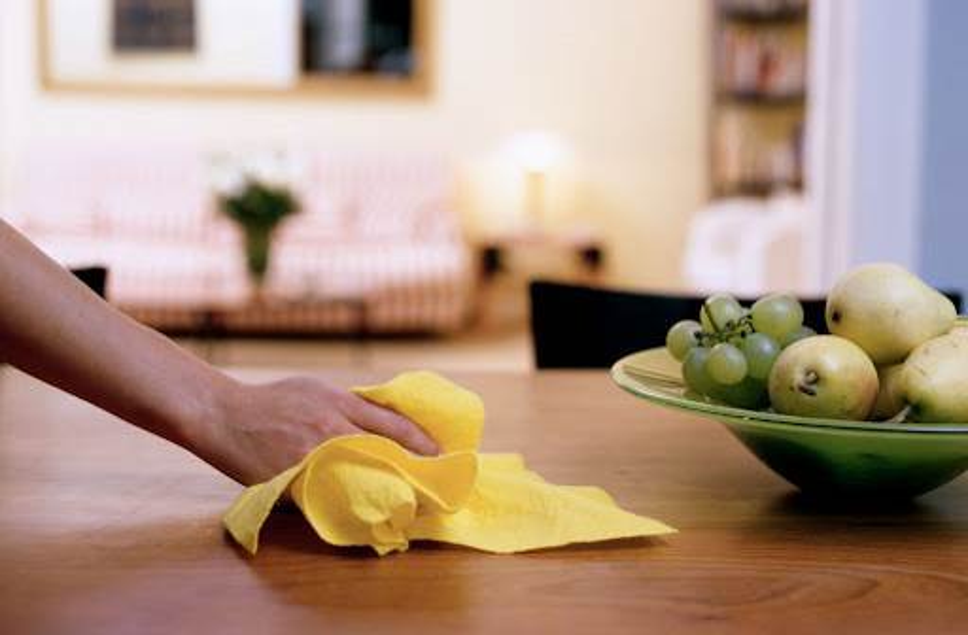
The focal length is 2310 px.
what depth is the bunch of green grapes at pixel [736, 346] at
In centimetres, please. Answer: The camera is 157.1 cm from the bunch of green grapes at pixel [736, 346].
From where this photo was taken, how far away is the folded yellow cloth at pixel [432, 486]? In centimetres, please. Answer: 152.5 cm.
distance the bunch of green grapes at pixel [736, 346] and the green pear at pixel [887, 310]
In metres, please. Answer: Close to 0.104 m.
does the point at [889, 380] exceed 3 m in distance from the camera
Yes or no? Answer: no
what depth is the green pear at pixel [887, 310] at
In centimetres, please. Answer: I'd say 155.9 cm.
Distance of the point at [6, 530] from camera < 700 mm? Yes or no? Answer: no
